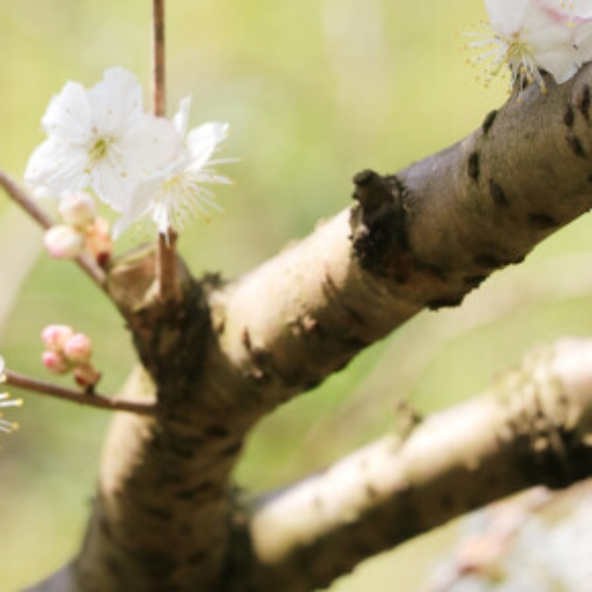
The camera's distance to the cluster of buds near (80, 231) comes out to 13.8 in.
The camera's distance to the knot on branch near (164, 325) comes out to 13.9 in.
The camera's distance to the open flower near (101, 141) comes out to 12.4 in.
The camera's distance to the surface at (429, 235) comes out to 12.2 in.
